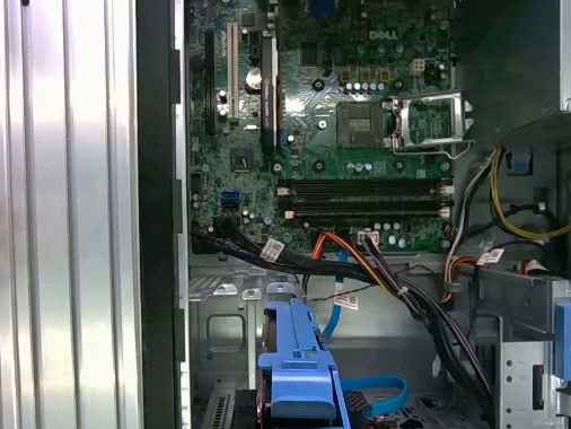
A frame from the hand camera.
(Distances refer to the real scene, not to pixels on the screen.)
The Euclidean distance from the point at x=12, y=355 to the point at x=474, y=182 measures 47.3 centimetres.
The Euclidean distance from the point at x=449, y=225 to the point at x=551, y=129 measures 11.9 centimetres.
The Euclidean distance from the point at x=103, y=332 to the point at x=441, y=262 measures 33.4 centimetres.
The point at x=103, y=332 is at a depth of 42.3 centimetres.
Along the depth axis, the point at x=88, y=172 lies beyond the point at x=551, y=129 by 8.9 centimetres.
